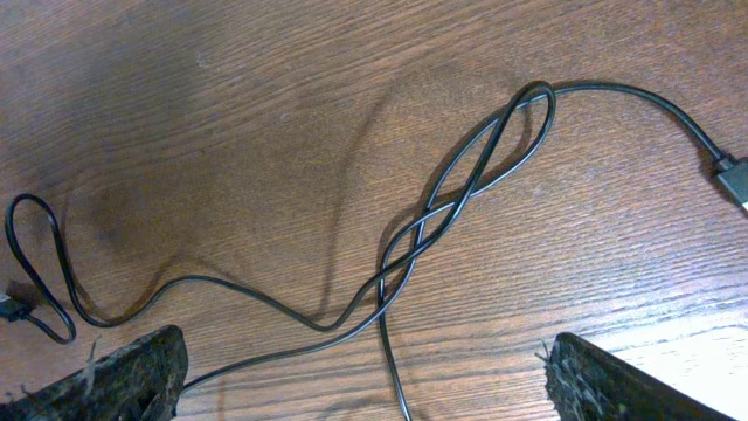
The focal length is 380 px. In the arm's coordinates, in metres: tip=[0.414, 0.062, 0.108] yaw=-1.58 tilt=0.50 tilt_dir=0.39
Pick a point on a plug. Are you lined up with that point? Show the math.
Plug: at (731, 180)
Going straight down, the gripper lands at: (414, 280)
Error right in the picture: about 0.144 m
Error up in the picture: about 0.051 m
Picture right, in the arm's axes = (cos(yaw), sin(yaw)) = (cos(-1.58), sin(-1.58)) = (-0.009, -1.000)
Picture up, in the arm's axes = (-sin(yaw), cos(yaw)) = (1.000, -0.009)
Move = error right * picture right + error up * picture up = 0.144 * (-0.009, -1.000) + 0.051 * (1.000, -0.009) = (0.050, -0.144) m
Goal = tip + move = (0.414, 0.062) + (0.050, -0.144) = (0.464, -0.082) m
Distance to move = sqrt(0.050^2 + (-0.144)^2) = 0.152 m
Lined up (within 0.02 m)? 0.152 >= 0.02, so no
